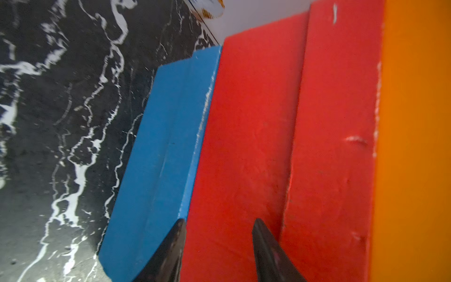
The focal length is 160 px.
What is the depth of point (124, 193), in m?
0.193
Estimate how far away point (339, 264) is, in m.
0.079
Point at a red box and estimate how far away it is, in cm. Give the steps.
Location: (244, 146)
Endpoints: (203, 139), (291, 155)
Apparent span = √((291 - 203)² + (155 - 139)²) = 89 px
Actual span ≈ 7.6 cm
Distance = focal length × actual span / apparent span = 160 × 7.6 / 89 = 13.7 cm
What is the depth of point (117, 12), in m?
0.184
